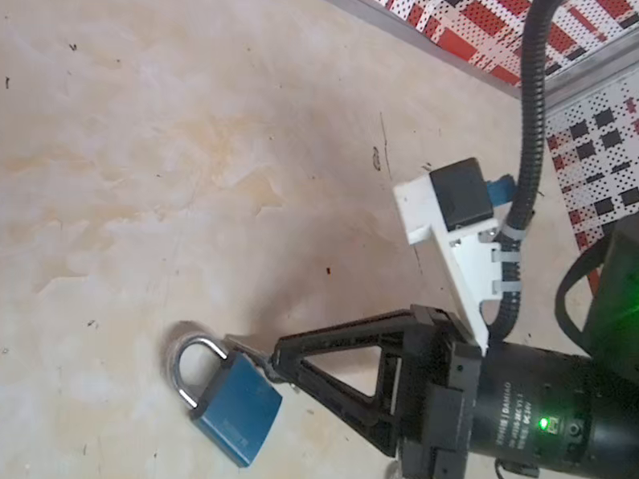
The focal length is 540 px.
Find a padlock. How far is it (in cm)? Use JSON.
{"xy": [238, 402], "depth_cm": 29.6}
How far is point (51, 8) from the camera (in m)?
0.318
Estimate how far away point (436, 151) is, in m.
0.545
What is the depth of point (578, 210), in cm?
76.0
